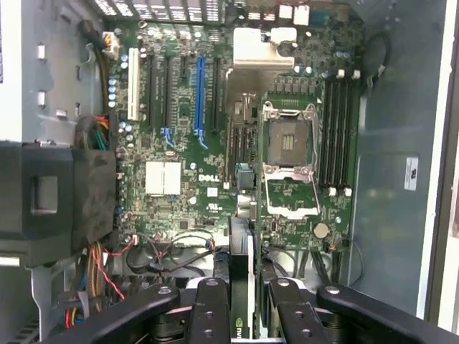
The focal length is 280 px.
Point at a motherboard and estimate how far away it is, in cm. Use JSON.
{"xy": [268, 159], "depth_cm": 36.5}
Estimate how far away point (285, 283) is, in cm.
10.5
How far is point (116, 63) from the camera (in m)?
0.352
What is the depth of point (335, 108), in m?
0.363
